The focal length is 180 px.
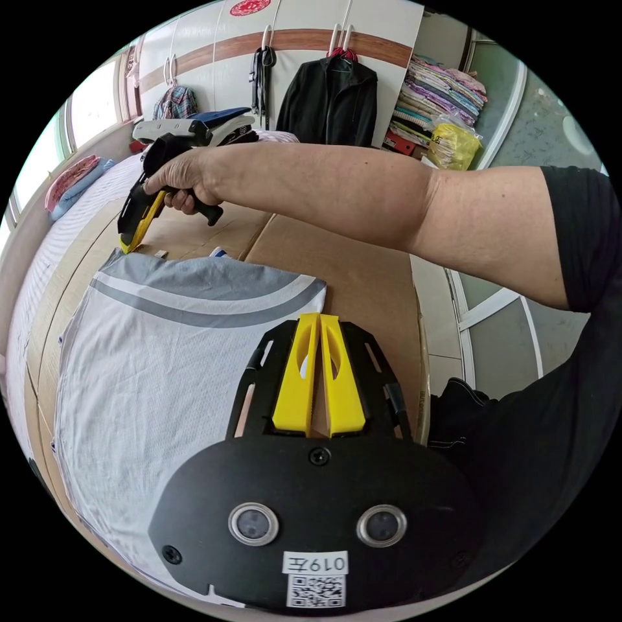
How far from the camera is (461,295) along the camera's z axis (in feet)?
3.472

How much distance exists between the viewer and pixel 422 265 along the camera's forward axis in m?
1.247

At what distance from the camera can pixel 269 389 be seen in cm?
7.3

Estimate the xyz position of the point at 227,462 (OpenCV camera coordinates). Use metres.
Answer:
(-0.027, 0.046, 0.042)

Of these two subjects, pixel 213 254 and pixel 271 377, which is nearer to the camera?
pixel 271 377

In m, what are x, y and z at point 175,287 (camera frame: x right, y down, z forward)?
(-0.156, -0.030, 0.172)

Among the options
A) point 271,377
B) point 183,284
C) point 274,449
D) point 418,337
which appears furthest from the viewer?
point 418,337

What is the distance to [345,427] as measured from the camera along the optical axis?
0.198 feet

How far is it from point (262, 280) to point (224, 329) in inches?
2.61

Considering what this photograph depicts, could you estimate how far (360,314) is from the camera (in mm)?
209

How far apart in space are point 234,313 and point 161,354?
95 mm

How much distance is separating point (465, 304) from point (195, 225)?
147.6 cm

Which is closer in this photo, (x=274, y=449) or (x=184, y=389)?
(x=274, y=449)

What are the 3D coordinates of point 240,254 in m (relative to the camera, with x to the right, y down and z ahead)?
(-0.097, -0.079, 0.224)

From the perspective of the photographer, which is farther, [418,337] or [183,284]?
[418,337]

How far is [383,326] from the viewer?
8.14 inches

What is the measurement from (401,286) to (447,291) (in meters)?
1.302

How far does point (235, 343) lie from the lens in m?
0.170

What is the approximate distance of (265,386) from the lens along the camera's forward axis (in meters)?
0.074

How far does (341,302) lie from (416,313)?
0.350 feet

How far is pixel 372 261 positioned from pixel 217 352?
0.750 feet

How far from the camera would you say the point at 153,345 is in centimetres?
15.3

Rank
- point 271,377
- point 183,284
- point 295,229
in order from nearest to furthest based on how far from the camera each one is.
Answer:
point 271,377
point 183,284
point 295,229
